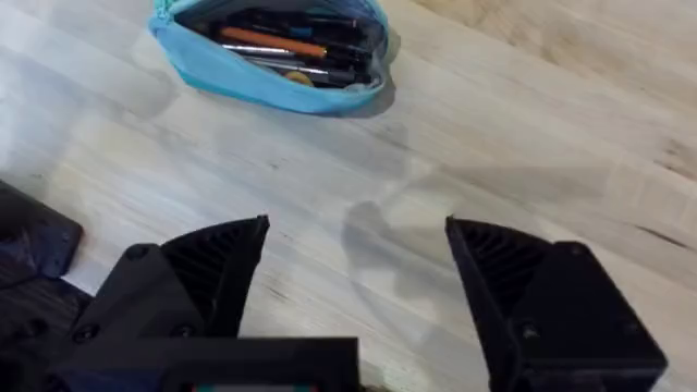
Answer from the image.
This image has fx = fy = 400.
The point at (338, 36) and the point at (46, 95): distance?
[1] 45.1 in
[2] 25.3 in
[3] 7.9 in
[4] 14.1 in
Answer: [4]
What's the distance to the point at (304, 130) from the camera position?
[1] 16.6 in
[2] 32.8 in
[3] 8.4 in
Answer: [1]
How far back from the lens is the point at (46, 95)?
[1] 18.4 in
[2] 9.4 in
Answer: [1]
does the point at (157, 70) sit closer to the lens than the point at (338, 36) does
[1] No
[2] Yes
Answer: [1]
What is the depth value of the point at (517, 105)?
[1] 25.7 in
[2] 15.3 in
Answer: [2]
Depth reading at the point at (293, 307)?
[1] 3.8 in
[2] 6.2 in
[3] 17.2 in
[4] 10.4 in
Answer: [3]
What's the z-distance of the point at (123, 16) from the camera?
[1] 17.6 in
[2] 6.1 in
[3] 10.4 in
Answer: [1]
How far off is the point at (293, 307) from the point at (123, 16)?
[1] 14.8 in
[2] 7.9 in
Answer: [1]
